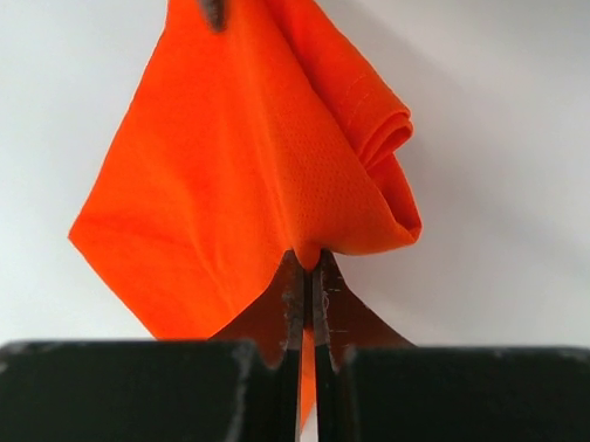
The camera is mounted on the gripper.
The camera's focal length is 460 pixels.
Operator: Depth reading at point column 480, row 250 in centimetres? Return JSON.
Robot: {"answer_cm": 19.3}
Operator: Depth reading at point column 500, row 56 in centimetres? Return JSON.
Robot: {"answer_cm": 17.3}
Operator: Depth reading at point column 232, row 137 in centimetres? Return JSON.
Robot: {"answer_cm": 21.1}
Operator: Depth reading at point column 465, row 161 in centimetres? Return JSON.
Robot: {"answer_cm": 18.8}
